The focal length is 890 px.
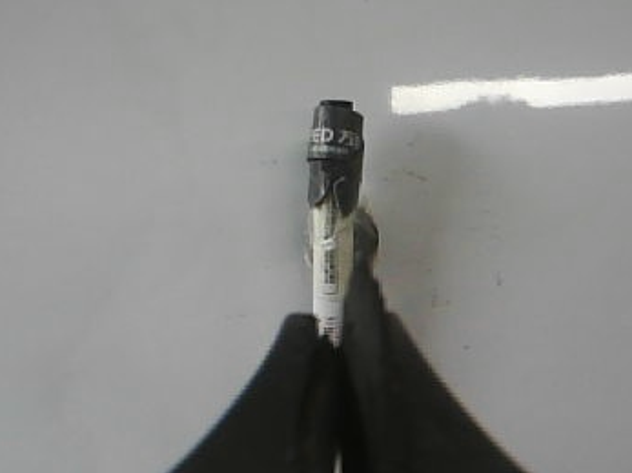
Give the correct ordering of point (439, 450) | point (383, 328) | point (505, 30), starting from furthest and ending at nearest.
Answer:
point (505, 30) → point (383, 328) → point (439, 450)

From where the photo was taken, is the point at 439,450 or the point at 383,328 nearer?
the point at 439,450

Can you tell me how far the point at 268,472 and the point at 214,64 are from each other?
0.292m

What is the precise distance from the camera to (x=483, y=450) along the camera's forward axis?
0.288 ft

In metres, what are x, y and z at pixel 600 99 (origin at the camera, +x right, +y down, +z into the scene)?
(0.116, -0.056, 0.358)

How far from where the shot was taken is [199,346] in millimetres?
368

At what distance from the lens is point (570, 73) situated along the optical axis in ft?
1.171

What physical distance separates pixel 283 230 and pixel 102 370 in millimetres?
92

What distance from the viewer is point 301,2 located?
1.165ft

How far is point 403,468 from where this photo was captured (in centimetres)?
8.4

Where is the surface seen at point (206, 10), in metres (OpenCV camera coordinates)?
(-0.044, -0.091, 0.356)

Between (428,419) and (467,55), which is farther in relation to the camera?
(467,55)

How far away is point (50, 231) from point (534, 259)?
0.643ft

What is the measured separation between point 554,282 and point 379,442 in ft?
0.939

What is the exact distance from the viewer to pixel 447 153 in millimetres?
360

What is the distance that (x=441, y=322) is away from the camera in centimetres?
36.6

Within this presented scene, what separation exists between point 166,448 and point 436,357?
0.115 meters

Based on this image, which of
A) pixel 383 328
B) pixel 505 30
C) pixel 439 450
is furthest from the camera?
pixel 505 30

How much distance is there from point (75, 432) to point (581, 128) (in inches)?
9.41

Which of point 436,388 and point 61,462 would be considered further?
point 61,462

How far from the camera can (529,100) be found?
0.358m

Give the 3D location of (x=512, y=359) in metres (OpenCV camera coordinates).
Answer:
(0.080, 0.050, 0.367)

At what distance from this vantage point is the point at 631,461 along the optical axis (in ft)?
1.214
